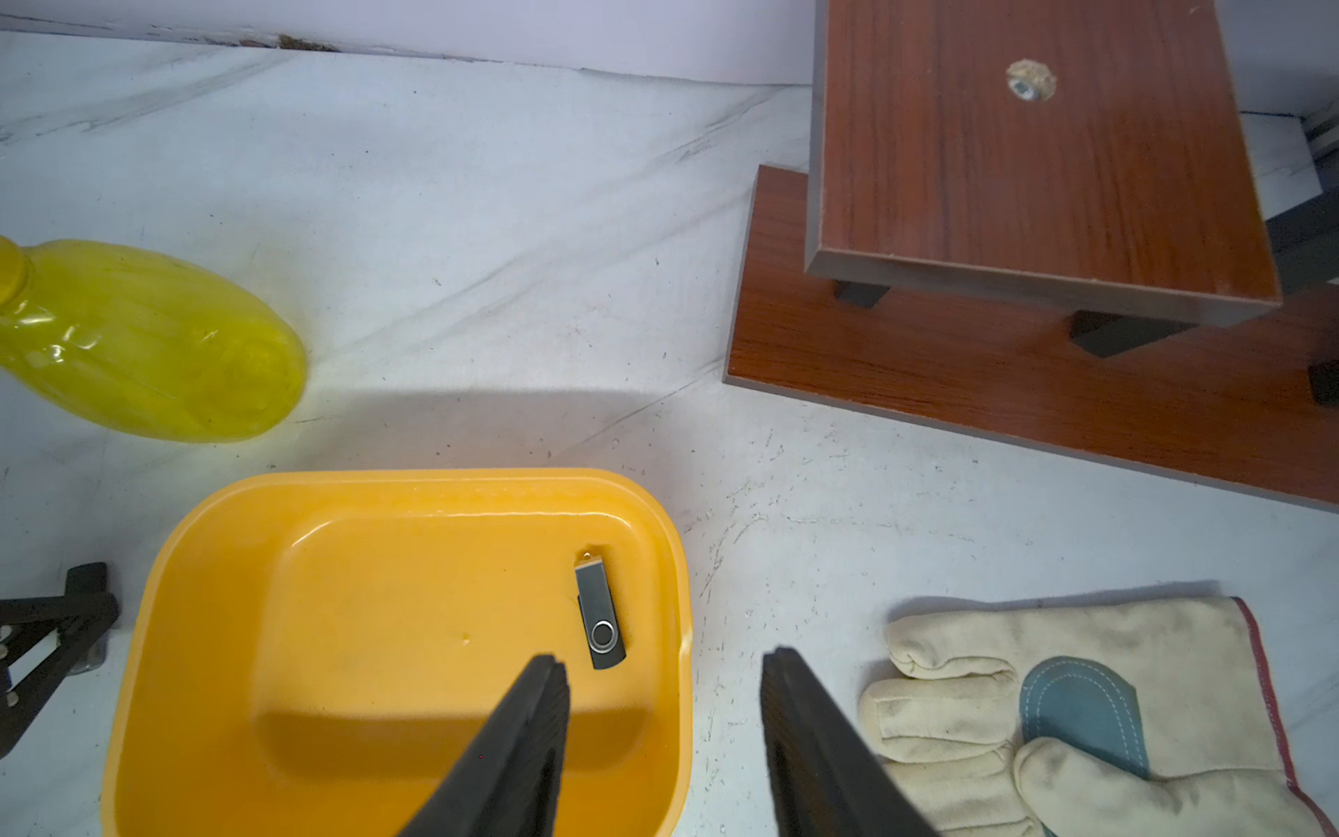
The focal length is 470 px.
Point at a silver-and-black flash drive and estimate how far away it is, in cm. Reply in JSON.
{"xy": [599, 617], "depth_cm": 26.3}
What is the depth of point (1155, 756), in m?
0.260
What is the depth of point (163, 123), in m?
0.340
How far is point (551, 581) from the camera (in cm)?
27.6
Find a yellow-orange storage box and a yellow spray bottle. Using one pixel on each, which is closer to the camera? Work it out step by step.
Yellow-orange storage box: at (362, 651), depth ≈ 26.4 cm
Yellow spray bottle: at (144, 340), depth ≈ 22.1 cm
Comparison: 22.1 < 26.4
Answer: yellow spray bottle
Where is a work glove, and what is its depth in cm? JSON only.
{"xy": [1088, 726], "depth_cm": 26.3}
